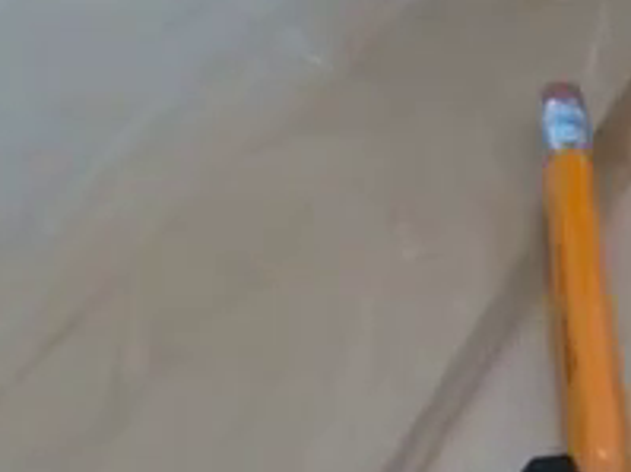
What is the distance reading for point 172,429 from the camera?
0.101 metres

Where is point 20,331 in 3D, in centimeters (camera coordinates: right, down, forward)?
(-3.0, 1.0, 11.4)

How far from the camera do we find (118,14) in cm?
15.9

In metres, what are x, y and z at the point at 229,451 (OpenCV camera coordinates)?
(-0.008, 0.020, 0.098)

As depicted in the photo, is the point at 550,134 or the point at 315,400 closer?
the point at 315,400

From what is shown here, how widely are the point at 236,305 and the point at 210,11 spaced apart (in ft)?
0.200

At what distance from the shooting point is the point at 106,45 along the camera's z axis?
15.4 centimetres

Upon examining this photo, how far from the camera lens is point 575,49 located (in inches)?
5.56

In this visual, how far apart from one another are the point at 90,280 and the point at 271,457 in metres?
0.033

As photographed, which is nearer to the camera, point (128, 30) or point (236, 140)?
point (236, 140)

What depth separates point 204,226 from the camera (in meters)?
0.122

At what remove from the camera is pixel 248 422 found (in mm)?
100

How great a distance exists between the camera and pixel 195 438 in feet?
0.328

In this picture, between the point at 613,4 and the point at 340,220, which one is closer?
the point at 340,220

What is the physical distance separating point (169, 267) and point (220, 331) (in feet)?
0.039

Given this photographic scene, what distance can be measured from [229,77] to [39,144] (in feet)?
0.084

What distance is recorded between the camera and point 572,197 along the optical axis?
111 millimetres
